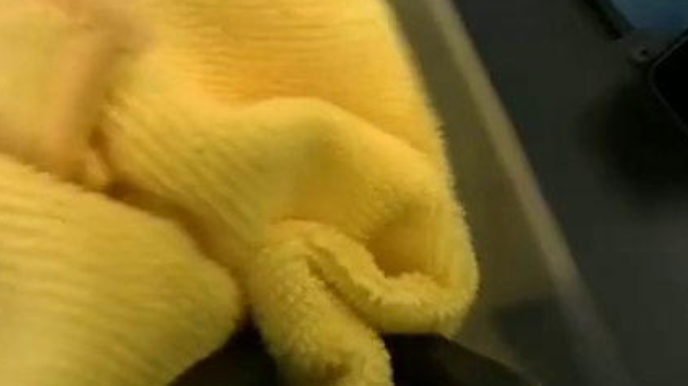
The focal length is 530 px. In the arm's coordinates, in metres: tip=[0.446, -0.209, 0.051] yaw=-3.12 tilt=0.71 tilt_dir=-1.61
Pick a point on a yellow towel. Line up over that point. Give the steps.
Yellow towel: at (330, 324)
Where the gripper would land: (333, 356)
Offset right in the picture ≈ -0.004 m
Offset up in the picture ≈ 0.001 m
Picture right, in the arm's axes = (cos(yaw), sin(yaw)) = (cos(-3.12), sin(-3.12)) = (-1.000, -0.022)
Picture up, in the arm's axes = (-sin(yaw), cos(yaw)) = (0.022, -1.000)
Move = offset right × picture right + offset up × picture up = -0.004 × (-1.000, -0.022) + 0.001 × (0.022, -1.000) = (0.004, -0.001) m
Target = tip + move = (0.446, -0.209) + (0.004, -0.001) = (0.450, -0.210) m
Distance to move = √(0.004² + (-0.001)²) = 0.004 m
Already lined up (within 0.02 m)? 0.004 < 0.02, so yes
